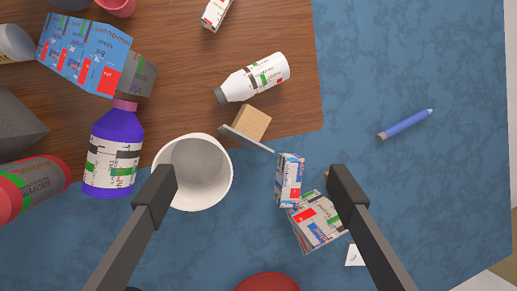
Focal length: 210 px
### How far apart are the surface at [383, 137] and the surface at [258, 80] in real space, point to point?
287 millimetres

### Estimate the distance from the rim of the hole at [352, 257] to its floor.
4 millimetres

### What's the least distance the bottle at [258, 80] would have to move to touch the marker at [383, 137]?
230 millimetres

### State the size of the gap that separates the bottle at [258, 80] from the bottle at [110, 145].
110 millimetres

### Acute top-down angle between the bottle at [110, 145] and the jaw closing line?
75 deg

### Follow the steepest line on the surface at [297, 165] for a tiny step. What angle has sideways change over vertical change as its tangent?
90 deg

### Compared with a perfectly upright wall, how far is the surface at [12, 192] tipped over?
0 deg

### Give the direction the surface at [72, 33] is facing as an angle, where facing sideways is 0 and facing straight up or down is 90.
46 deg

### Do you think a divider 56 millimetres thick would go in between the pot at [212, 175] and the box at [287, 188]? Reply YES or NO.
YES

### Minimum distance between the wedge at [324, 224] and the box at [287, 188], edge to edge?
7 millimetres

